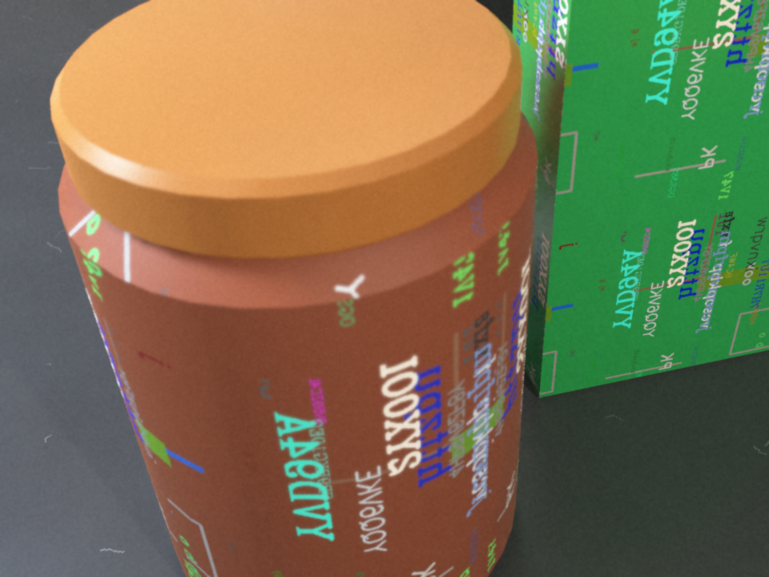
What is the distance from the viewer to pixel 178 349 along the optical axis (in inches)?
6.09

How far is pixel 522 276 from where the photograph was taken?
0.574 ft

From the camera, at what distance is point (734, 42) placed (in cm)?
20.9

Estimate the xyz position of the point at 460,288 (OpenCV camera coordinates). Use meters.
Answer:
(0.013, 0.000, 0.154)

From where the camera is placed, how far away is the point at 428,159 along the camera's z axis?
0.457ft

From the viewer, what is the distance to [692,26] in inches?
8.02

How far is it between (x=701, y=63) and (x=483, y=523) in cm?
11.4

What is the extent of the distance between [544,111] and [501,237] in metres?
0.076

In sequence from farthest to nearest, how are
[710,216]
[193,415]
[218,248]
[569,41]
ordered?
1. [710,216]
2. [569,41]
3. [193,415]
4. [218,248]

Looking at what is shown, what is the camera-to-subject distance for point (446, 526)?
19.3cm

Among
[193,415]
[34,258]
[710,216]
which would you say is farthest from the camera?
[34,258]

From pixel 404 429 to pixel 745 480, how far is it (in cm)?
12.4

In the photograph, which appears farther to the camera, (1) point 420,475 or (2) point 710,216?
(2) point 710,216

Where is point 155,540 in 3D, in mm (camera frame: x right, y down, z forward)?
(-59, 65, 242)

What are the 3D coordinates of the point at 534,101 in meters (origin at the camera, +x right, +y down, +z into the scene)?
(0.037, -0.045, 0.227)

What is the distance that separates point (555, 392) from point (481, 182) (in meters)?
0.133

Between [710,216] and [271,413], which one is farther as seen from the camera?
[710,216]

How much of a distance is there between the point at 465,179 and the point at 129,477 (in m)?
0.155

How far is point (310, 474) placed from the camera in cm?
16.9

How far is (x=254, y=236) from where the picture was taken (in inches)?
5.47

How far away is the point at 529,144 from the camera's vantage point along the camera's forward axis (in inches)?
6.78

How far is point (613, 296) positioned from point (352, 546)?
107mm

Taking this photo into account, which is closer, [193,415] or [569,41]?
[193,415]
